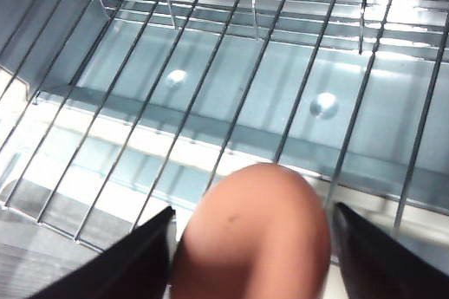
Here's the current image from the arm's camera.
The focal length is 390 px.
How far is the rack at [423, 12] from the fingertips, broken down into sideways, up-down and forward-back?

right 9 cm, up 5 cm, forward 12 cm

the egg less than 1 cm from the end effector fingertips
Yes or no?

no

